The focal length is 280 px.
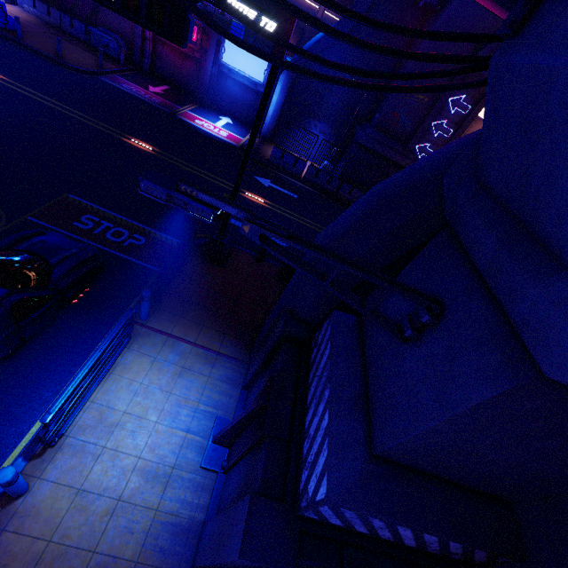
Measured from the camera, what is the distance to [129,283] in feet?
28.3

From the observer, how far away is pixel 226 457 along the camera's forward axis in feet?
20.3

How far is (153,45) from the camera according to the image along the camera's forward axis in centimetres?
2156

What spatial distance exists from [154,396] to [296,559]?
454 centimetres

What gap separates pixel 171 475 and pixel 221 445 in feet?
3.57

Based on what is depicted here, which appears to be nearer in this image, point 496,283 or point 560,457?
point 496,283

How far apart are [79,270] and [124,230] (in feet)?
11.3

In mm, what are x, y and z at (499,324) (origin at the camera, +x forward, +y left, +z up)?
(2352, -1782, -334)

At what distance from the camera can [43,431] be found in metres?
4.66

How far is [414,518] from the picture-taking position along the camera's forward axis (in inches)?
127

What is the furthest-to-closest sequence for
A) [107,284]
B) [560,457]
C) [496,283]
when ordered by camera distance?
1. [107,284]
2. [560,457]
3. [496,283]

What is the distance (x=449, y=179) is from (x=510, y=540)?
443 cm

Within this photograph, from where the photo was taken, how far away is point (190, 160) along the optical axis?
15.5 m

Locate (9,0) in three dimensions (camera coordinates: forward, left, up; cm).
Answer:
(2003, 1937, 2000)

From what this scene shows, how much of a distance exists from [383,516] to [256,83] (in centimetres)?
2596

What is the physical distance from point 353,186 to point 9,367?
63.4 ft

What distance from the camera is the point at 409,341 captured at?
3.31 m

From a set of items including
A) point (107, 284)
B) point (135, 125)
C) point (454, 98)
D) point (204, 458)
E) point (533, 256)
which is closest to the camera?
point (533, 256)

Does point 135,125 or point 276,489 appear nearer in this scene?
point 276,489

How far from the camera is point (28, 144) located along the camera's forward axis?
36.5 ft

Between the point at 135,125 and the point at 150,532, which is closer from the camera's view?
the point at 150,532

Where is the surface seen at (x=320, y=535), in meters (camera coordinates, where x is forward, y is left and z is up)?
(3.78, -0.49, -3.34)

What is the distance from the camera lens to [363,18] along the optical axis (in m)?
4.26
